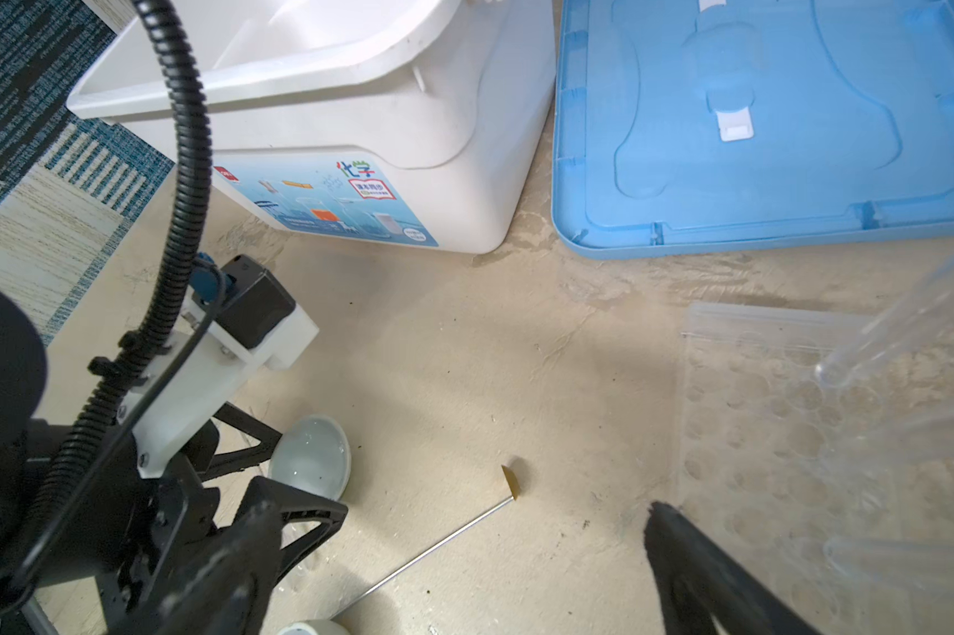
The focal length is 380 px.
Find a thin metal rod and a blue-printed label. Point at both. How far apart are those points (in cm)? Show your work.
Thin metal rod: at (508, 500), depth: about 22.2 cm
Blue-printed label: at (334, 195), depth: about 27.2 cm
Gap in the image plane: about 22.0 cm
Depth gap = 27.2 - 22.2 = 5.0 cm
Straight-line distance = sqrt(gap in the image plane^2 + depth gap^2) = sqrt(22.0^2 + 5.0^2) = 22.6 cm
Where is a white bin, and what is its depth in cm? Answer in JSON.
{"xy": [378, 98], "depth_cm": 17.0}
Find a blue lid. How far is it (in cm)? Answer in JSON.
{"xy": [764, 117], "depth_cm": 25.6}
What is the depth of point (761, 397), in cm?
19.9
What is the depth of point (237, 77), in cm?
17.5
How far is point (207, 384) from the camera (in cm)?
16.7
